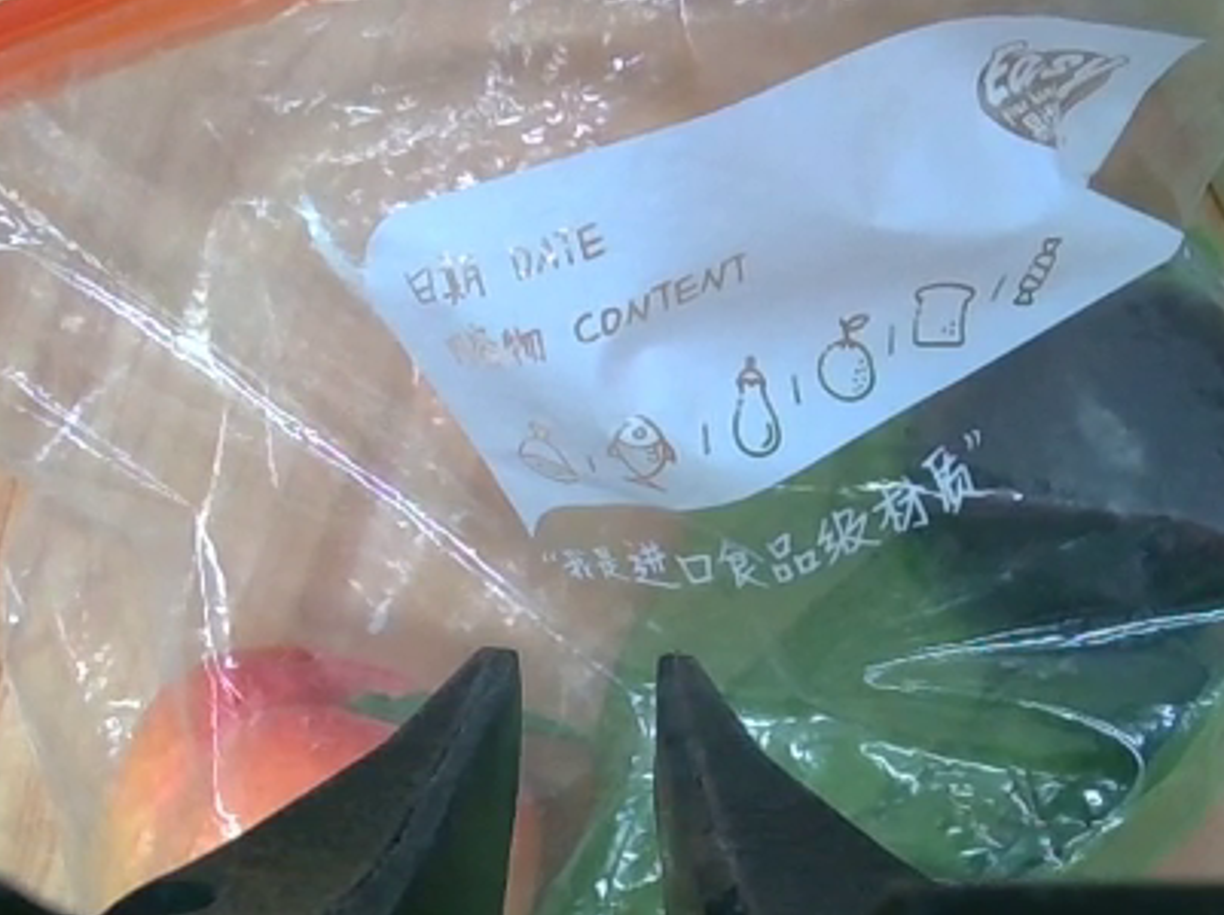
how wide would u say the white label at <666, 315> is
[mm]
I'd estimate 47 mm.
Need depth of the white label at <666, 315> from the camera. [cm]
I'd say 15.3 cm.
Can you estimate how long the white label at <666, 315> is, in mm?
around 102 mm
